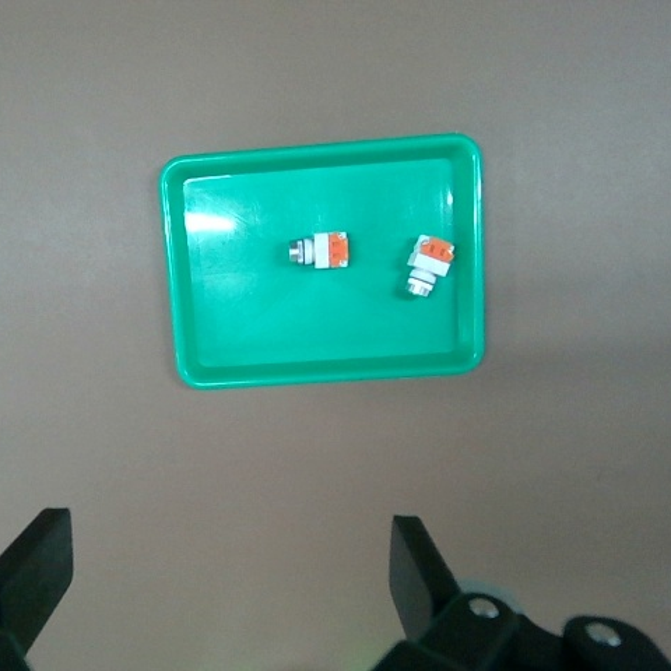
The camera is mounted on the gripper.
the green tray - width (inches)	13.2
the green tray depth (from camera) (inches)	24.2
